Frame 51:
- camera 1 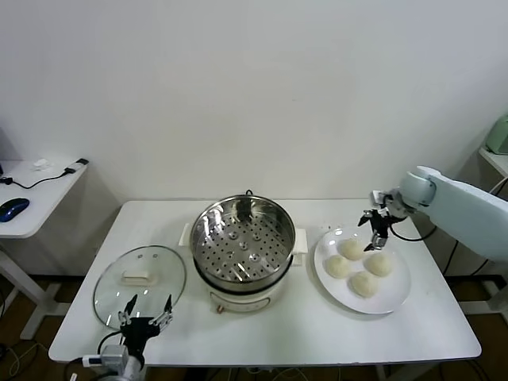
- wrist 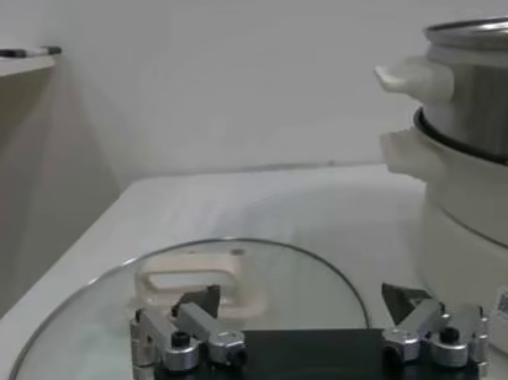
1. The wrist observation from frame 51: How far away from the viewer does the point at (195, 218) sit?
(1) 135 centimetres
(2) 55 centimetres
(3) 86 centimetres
2
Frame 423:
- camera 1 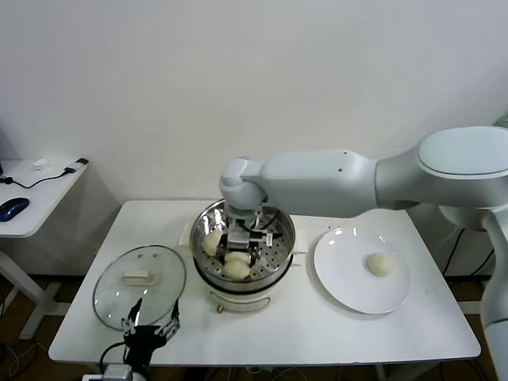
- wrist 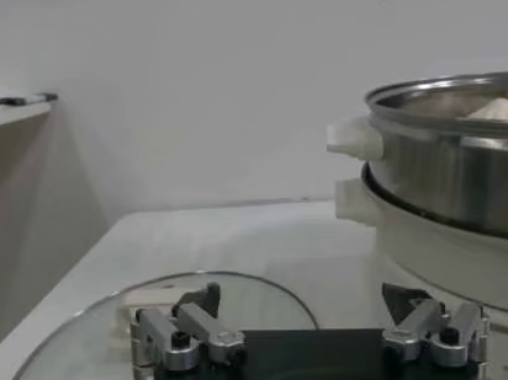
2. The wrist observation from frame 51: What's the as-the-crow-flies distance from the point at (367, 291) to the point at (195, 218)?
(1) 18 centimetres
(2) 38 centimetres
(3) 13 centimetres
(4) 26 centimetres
4
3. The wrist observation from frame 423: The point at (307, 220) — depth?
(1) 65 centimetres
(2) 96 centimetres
1
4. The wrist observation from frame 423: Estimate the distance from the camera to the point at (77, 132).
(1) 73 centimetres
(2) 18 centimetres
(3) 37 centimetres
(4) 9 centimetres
1
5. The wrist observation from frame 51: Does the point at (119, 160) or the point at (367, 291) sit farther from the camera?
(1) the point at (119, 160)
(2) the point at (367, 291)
1
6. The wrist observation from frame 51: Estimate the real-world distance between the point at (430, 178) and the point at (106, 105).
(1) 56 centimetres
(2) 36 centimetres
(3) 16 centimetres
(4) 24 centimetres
1
